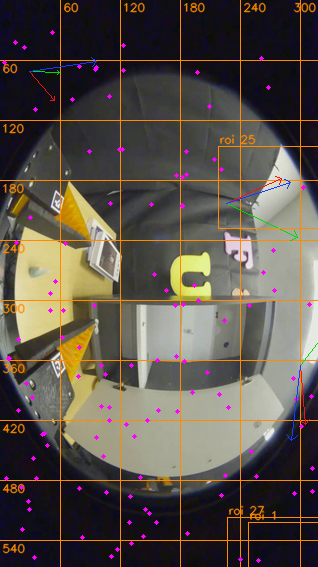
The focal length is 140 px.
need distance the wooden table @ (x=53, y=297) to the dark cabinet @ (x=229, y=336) 104.5 centimetres.
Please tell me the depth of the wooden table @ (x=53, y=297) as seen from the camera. 39.9 centimetres.
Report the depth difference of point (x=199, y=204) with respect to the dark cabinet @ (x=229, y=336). 22.1 centimetres.
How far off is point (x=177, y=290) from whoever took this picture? 94.0 centimetres.
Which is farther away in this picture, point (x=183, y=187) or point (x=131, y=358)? Point (x=183, y=187).
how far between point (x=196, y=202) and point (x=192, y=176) 22.3 centimetres.
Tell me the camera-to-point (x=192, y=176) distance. 80.6 centimetres.
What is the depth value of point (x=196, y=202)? 93.5 centimetres.
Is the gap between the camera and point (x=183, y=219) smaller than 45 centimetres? No.
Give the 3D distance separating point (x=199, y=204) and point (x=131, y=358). 120.8 centimetres.
